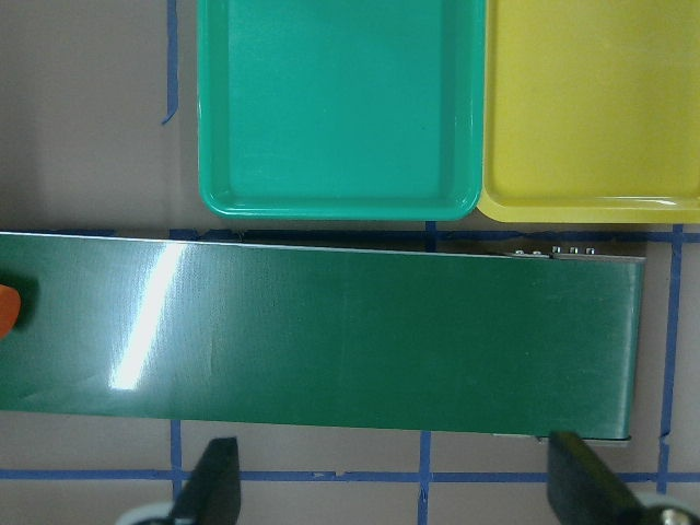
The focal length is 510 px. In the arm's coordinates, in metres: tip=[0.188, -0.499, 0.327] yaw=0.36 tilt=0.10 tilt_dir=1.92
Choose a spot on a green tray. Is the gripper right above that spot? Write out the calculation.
Green tray: pixel (341, 106)
Where the gripper would land: (368, 329)
Offset right in the image ≈ -0.018 m
Offset up in the image ≈ 0.200 m
Image right, in the arm's axes = (cos(yaw), sin(yaw)) = (cos(0.36), sin(0.36)) = (0.936, 0.352)
Image up, in the arm's axes = (-sin(yaw), cos(yaw)) = (-0.352, 0.936)
Move = offset right × image right + offset up × image up = -0.018 × (0.936, 0.352) + 0.200 × (-0.352, 0.936) = (-0.087, 0.181) m
New position = tip + move = (0.188, -0.499) + (-0.087, 0.181) = (0.101, -0.318) m
Distance to move = √((-0.087)² + 0.181²) = 0.201 m
Lined up (within 0.02 m)? 0.201 ≥ 0.02, so no
